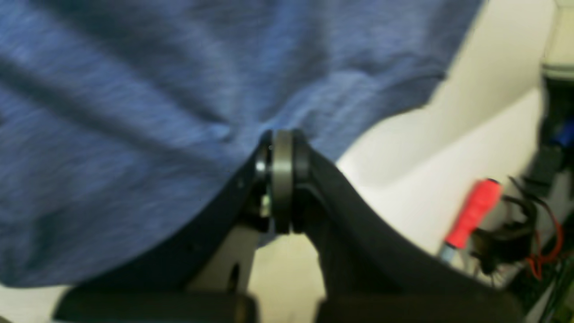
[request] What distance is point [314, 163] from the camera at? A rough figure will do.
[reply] About 88 millimeters from the camera.
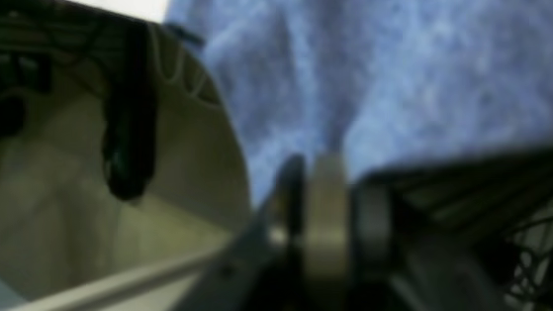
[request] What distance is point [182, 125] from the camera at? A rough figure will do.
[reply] About 1120 millimeters from the camera.
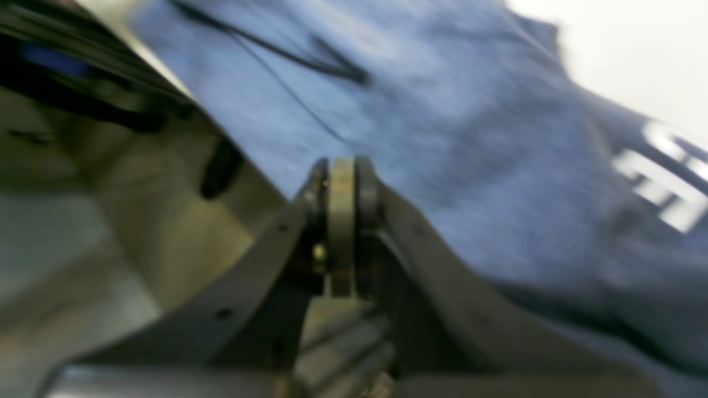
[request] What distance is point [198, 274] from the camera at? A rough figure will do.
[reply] About 1224 millimeters from the camera.
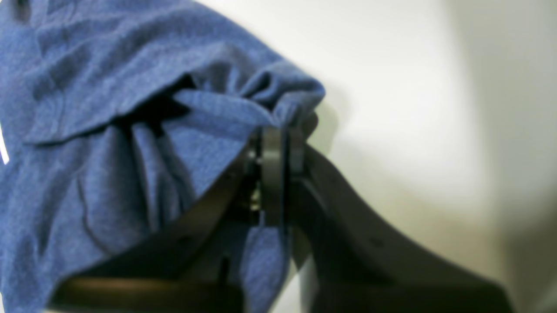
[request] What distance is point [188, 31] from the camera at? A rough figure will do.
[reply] About 143 millimeters from the camera.
